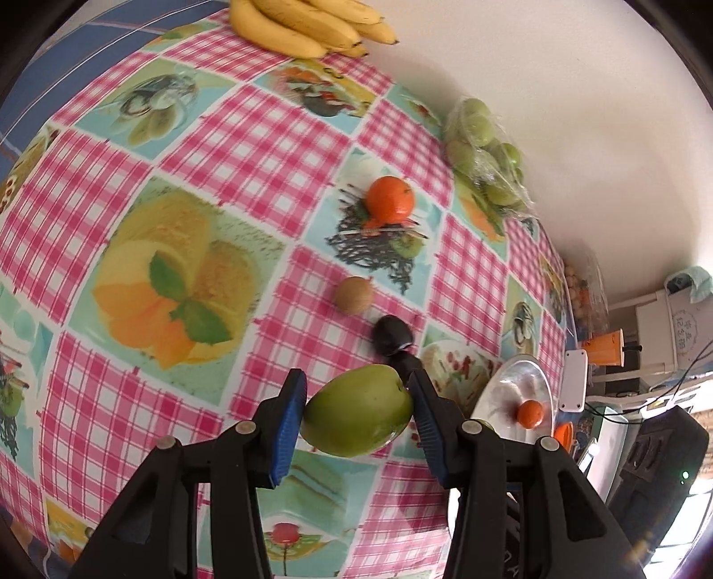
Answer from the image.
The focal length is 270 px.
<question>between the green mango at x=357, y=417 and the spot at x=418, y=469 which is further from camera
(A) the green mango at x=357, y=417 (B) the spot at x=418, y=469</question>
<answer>B</answer>
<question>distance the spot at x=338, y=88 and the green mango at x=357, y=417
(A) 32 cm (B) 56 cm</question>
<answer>A</answer>
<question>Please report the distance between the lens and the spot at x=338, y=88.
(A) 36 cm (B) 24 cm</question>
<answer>B</answer>
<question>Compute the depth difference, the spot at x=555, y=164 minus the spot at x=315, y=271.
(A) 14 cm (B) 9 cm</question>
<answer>A</answer>
